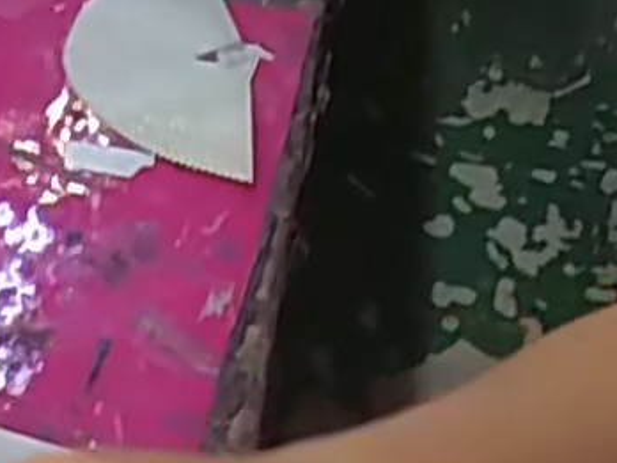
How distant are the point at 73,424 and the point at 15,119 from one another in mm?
148

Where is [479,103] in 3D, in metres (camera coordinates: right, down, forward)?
(0.216, -0.164, 1.584)

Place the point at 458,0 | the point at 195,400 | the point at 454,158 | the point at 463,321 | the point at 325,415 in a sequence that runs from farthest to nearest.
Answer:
the point at 458,0 > the point at 454,158 > the point at 463,321 > the point at 325,415 > the point at 195,400

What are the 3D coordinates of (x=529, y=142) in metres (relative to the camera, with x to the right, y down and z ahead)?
(0.273, -0.111, 1.559)

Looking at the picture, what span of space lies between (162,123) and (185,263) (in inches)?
2.74

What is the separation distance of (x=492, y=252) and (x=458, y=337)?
0.14 m

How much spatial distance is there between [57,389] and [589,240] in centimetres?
113.1

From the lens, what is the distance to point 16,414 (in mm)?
391

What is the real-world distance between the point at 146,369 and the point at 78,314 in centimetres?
3.3

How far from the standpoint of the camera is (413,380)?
1.28m

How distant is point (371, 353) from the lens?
1288mm

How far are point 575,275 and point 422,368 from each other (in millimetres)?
238

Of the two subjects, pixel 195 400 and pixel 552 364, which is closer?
pixel 552 364

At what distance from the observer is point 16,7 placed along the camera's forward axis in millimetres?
530

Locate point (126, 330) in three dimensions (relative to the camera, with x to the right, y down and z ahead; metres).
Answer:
(-0.064, 0.035, 0.420)

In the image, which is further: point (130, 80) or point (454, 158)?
point (454, 158)

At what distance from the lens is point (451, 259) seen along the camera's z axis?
141.0 cm

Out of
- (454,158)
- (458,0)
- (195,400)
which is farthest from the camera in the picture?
(458,0)

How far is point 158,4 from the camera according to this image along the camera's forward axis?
1.740 ft

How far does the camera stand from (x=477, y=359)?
1329 mm

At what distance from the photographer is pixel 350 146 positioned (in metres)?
1.51

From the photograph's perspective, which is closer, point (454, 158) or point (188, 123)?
point (188, 123)

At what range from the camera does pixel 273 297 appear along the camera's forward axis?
1.461 ft
